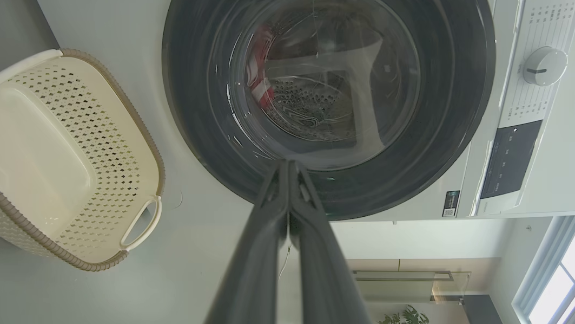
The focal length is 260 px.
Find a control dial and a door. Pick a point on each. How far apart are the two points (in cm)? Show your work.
Control dial: at (543, 66), depth ≈ 32.5 cm
Door: at (189, 96), depth ≈ 37.9 cm
Gap across the image ≈ 47.4 cm
Depth gap = 37.9 - 32.5 = 5.4 cm
Total distance = √(gap across the image² + depth gap²) = √(47.4² + 5.4²) = 47.7 cm
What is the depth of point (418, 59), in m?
0.347
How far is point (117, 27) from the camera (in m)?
0.365
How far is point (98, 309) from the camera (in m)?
0.488
